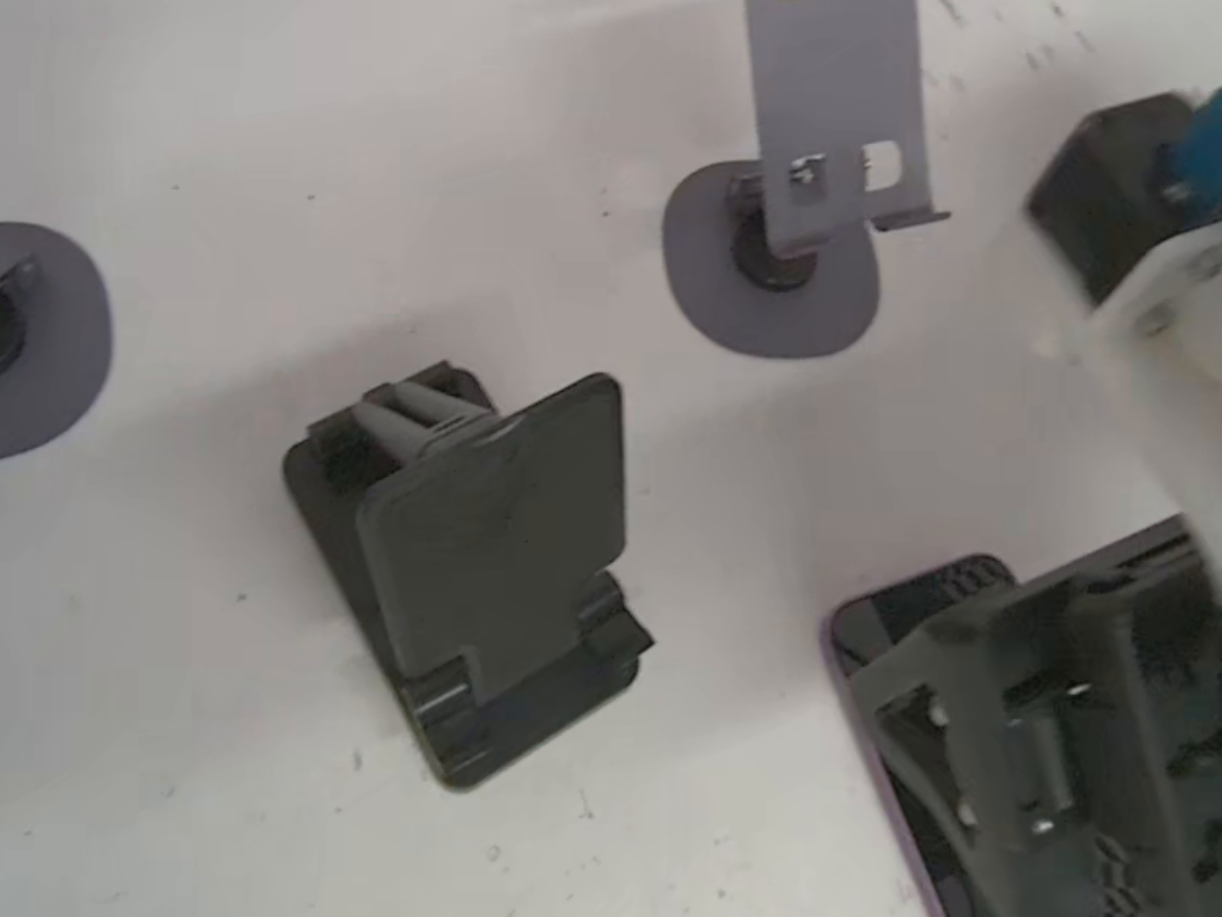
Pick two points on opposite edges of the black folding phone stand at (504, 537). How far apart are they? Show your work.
Physical size ≈ 10.6 cm
Endpoints: (419, 372), (592, 706)
Apparent size = sqrt((592 - 419)^2 + (706 - 372)^2) = 376 px
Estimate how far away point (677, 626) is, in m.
0.35
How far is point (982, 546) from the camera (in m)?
0.38
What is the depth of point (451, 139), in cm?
41.7
